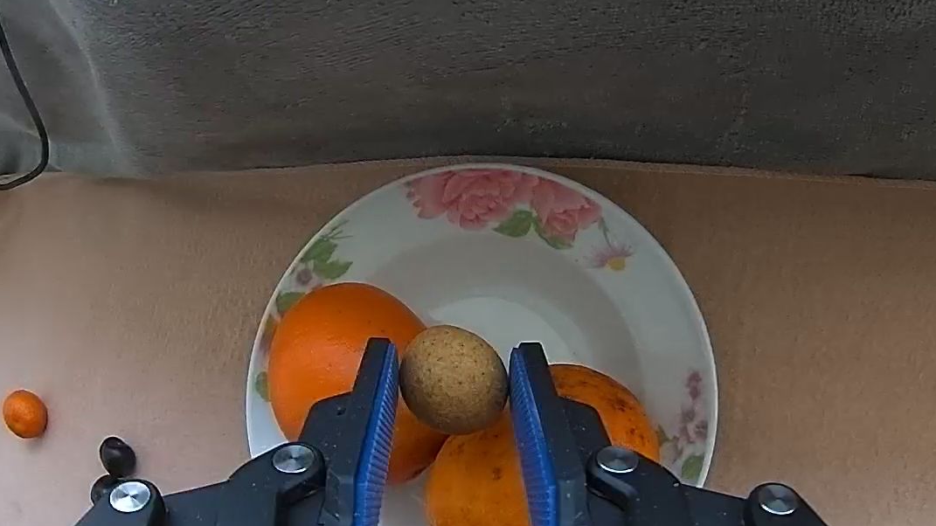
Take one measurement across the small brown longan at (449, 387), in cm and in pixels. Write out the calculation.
Physical size ≈ 2.4 cm
Edges: (431, 425), (476, 335)
Size in the image = √((476 - 431)² + (425 - 335)²) = 101 px
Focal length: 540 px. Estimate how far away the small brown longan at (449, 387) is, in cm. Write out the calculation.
Depth = focal length · physical size / size in the image = 540 · 2.4 / 101 = 12.8 cm
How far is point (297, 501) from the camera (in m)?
0.072
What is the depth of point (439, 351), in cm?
12.0
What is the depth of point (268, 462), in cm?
7.6
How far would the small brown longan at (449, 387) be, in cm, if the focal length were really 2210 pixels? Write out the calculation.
Depth = focal length · physical size / size in the image = 2210 · 2.4 / 101 = 52.5 cm
